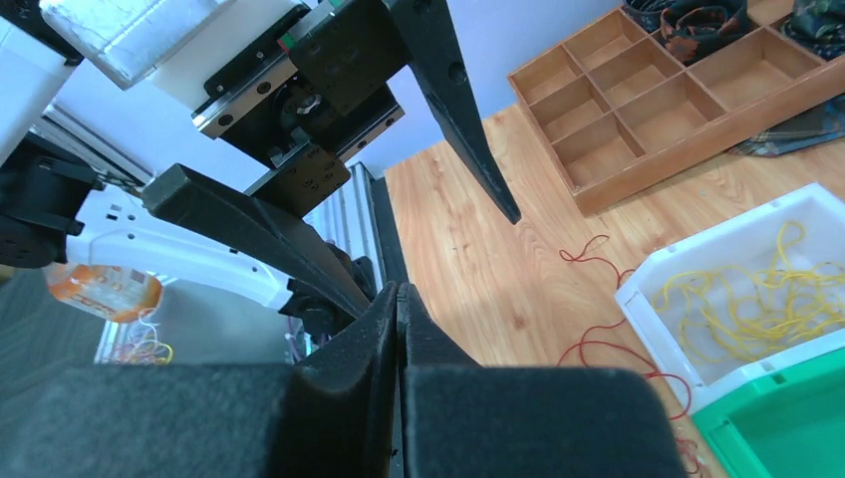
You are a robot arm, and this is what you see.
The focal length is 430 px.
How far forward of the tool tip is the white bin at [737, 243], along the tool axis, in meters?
About 0.157 meters.
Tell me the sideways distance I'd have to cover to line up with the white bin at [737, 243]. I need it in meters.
Right 0.287 meters.
